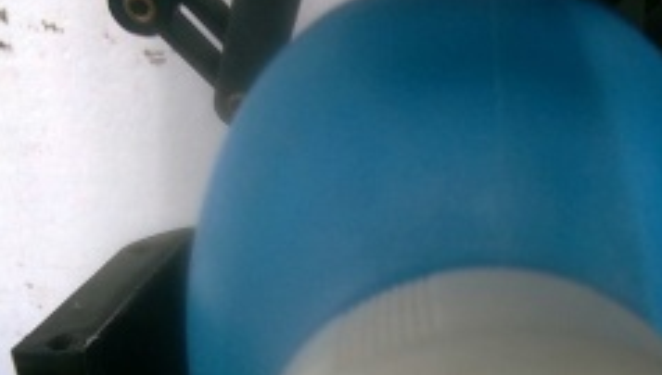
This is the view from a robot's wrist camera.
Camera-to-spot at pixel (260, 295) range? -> It's 78 mm away.
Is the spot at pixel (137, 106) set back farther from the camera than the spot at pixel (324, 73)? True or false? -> true
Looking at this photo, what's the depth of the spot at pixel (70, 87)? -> 268 mm, roughly.
